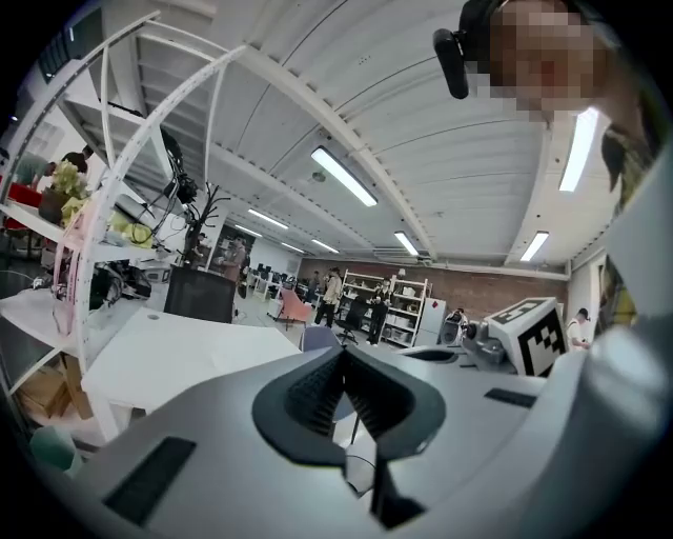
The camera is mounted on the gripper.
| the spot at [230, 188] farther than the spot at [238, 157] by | 135 cm |
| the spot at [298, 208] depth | 403 cm |
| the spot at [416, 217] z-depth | 290 cm |
